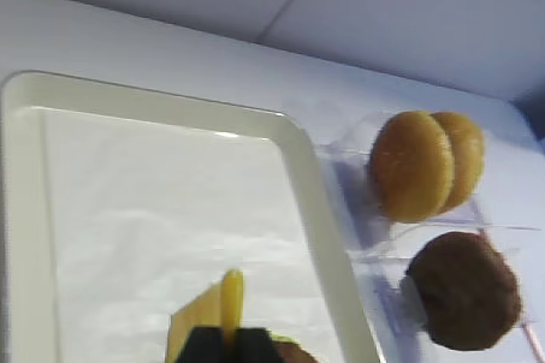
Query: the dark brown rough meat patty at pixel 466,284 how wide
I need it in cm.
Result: around 7.3cm
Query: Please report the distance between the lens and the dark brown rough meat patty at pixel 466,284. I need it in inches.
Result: around 17.4in
